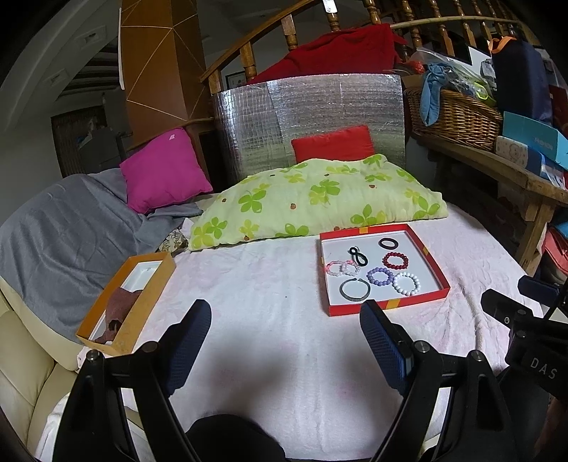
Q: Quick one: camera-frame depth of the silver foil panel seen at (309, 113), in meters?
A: 0.980 meters.
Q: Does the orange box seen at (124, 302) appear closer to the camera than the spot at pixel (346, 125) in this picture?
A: Yep.
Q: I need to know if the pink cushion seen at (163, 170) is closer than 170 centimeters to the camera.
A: Yep.
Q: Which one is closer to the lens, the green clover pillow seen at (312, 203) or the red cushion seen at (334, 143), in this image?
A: The green clover pillow.
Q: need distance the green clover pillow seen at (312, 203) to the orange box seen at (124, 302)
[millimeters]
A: 601 millimeters.
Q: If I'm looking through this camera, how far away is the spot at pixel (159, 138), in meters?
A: 0.809 meters.
